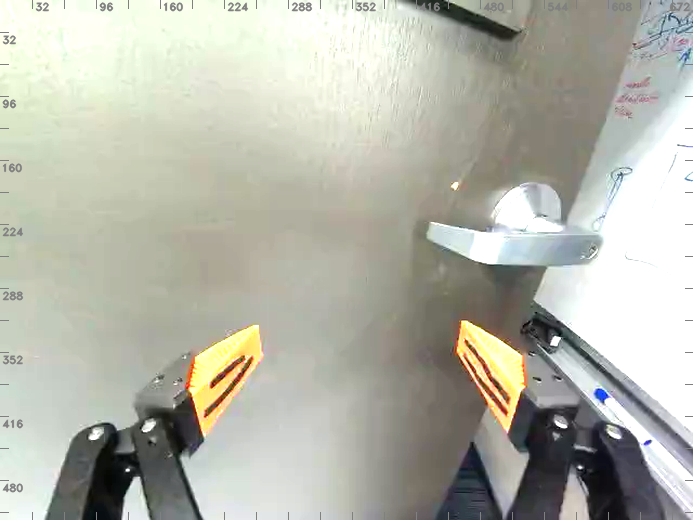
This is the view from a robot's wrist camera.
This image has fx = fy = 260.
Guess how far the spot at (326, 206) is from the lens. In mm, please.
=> 204 millimeters
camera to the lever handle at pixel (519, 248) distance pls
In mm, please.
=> 193 millimeters
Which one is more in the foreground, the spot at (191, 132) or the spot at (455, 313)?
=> The spot at (191, 132)
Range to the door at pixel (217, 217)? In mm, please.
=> 183 millimeters
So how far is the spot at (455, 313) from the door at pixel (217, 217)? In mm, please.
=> 256 millimeters
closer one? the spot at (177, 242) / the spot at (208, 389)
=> The spot at (208, 389)
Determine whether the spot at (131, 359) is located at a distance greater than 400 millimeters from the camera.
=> No
